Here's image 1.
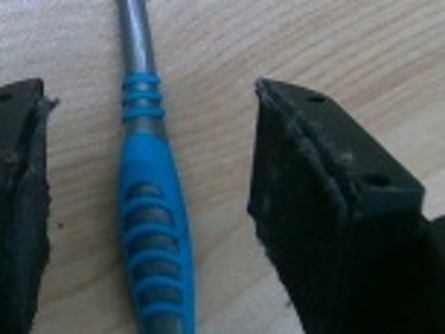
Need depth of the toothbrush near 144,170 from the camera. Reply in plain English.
11.8 cm, roughly.
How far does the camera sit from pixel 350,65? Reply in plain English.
Around 13.8 cm.
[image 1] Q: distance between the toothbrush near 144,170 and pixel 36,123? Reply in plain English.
Around 3.2 cm.
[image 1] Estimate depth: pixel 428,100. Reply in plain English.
The camera is 14.1 cm from pixel 428,100.
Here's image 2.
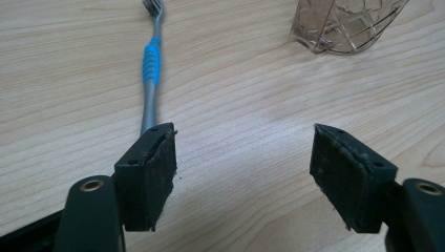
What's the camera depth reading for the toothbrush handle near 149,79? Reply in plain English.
14.9 cm, roughly.
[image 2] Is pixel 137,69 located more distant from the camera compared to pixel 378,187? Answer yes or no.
Yes.
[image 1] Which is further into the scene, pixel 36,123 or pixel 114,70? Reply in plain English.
Pixel 114,70 sits farther back.
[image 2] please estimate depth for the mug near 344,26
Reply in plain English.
The mug near 344,26 sits about 16.0 cm away.
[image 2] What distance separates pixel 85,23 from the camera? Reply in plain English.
18.7 cm from the camera.
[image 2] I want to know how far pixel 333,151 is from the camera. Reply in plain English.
It's 8.4 cm away.
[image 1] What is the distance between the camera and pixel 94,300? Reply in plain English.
That's 12.5 cm.
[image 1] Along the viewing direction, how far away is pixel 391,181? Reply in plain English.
7.8 cm, roughly.
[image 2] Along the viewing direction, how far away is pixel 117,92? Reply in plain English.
It's roughly 15.4 cm from the lens.
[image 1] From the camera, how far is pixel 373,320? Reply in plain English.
Around 8.3 cm.
